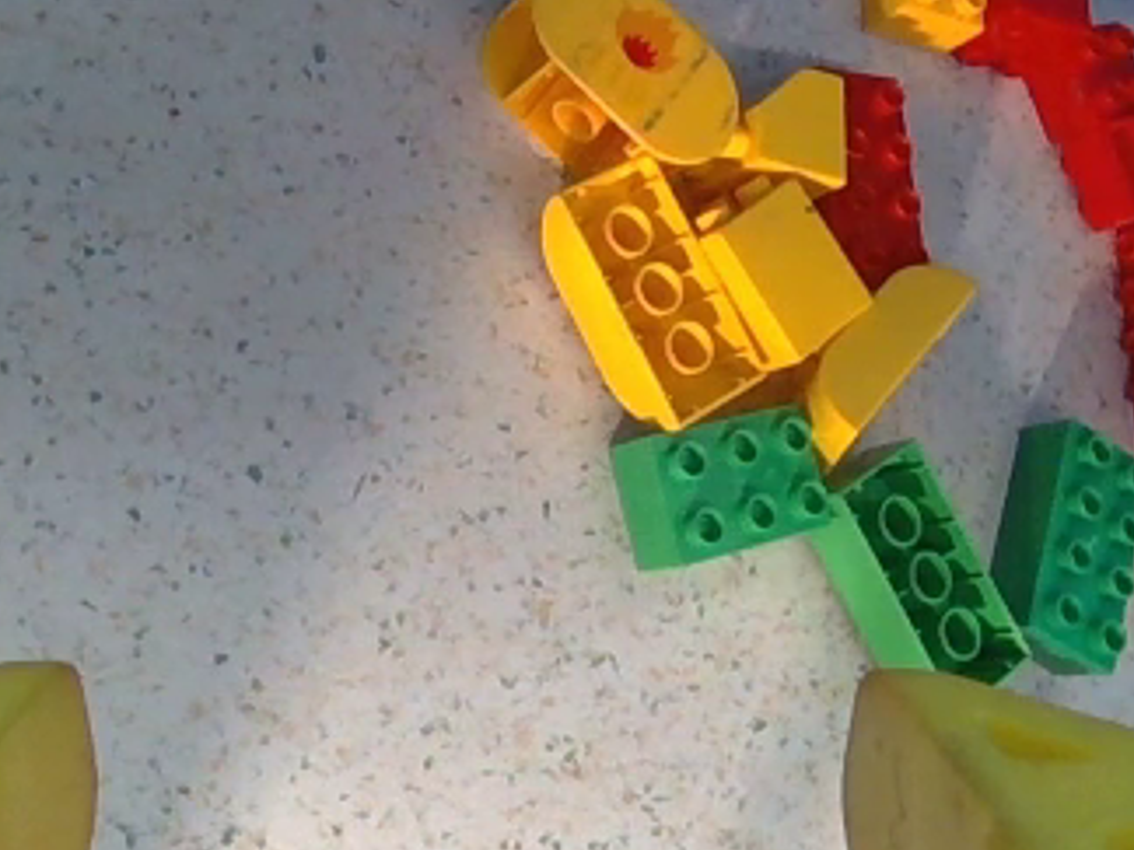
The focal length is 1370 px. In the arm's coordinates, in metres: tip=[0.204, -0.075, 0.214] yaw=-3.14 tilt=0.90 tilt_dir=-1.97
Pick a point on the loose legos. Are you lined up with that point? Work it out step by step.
Loose legos: at (869, 313)
Where the gripper would land, going straight down: (19, 714)
Offset right in the image ≈ 0.196 m
Offset up in the image ≈ 0.099 m
Image right, in the arm's axes = (cos(yaw), sin(yaw)) = (cos(-3.14), sin(-3.14)) = (-1.000, -0.002)
Image up, in the arm's axes = (-sin(yaw), cos(yaw)) = (0.002, -1.000)
Move = offset right × image right + offset up × image up = 0.196 × (-1.000, -0.002) + 0.099 × (0.002, -1.000) = (-0.196, -0.099) m
Goal = tip + move = (0.204, -0.075) + (-0.196, -0.099) = (0.008, -0.174) m
Length of the move = √((-0.196)² + (-0.099)²) = 0.220 m
Lined up (within 0.02 m)? 0.220 ≥ 0.02, so no
